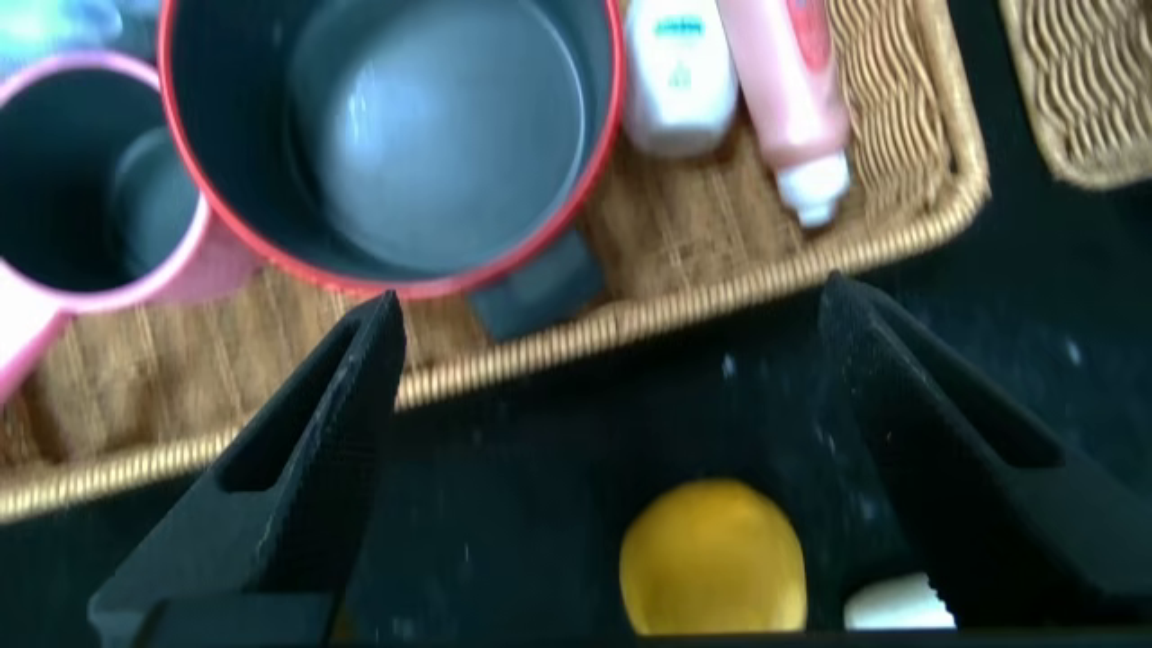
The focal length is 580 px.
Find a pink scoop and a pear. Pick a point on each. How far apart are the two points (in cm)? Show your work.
Pink scoop: pixel (81, 180), depth ≈ 22.1 cm
Pear: pixel (713, 553), depth ≈ 21.0 cm
Difference in the image plane ≈ 27.7 cm
Depth difference = 22.1 − 21.0 = 1.1 cm
Distance = √(difference in the image plane² + depth difference²) = √(27.7² + 1.1²) = 27.7 cm
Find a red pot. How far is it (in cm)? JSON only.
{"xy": [389, 125], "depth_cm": 22.9}
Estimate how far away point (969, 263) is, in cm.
26.4
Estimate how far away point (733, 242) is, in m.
0.26
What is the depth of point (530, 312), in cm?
19.6
